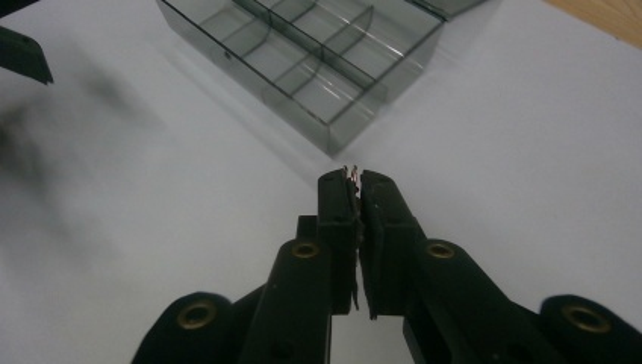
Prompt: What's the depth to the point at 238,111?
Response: 251 mm.

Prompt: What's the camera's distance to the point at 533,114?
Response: 243 mm.

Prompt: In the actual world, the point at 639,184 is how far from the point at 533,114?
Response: 78 mm.

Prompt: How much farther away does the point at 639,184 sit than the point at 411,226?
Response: 139 mm.

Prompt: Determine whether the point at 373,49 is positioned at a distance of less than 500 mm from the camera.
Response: Yes.

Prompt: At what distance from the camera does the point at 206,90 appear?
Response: 261 mm.

